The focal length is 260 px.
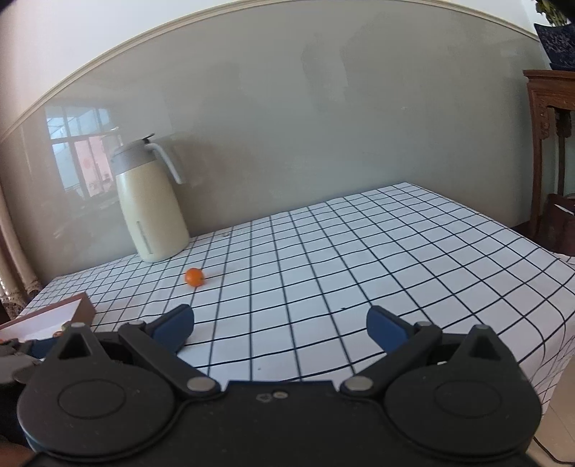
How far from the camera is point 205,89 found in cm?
53.7

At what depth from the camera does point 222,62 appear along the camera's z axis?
1.692 ft

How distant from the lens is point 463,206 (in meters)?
0.440

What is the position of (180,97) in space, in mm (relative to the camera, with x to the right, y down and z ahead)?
(-240, -349, 536)

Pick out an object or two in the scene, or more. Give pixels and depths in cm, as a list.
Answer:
- orange fruit (194,277): 41.3 cm

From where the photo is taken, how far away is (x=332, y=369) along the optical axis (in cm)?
22.1

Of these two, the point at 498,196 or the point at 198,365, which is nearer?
the point at 198,365

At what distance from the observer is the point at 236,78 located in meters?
0.534

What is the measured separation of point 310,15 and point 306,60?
0.138 metres

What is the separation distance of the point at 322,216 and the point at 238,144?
259mm

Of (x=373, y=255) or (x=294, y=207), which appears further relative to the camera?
(x=294, y=207)

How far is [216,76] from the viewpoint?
1.732 feet

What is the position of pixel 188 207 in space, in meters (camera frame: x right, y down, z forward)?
(-0.231, -0.092, 0.638)

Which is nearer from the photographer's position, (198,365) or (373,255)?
(198,365)

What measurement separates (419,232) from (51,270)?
1.044 meters

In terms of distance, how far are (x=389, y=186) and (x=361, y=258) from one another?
0.362 meters

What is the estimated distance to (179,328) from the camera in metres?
0.111

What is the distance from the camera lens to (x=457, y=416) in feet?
0.127
